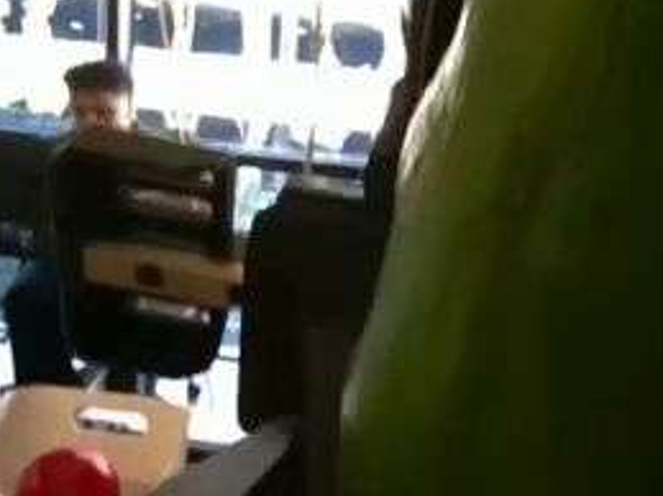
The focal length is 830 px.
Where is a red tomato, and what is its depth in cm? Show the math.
Pixel: (70, 492)
Opposite edges: (19, 484), (119, 484)
Size in the image = 119 − 19 = 100 px
Real size ≈ 6.2 cm
Depth = focal length × real size / size in the image = 830 × 6.2 / 100 = 51.5 cm
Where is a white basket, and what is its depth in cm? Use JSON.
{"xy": [47, 418], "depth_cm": 61.7}
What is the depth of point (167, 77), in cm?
324.2
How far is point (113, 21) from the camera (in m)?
3.188
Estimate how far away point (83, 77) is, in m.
2.425
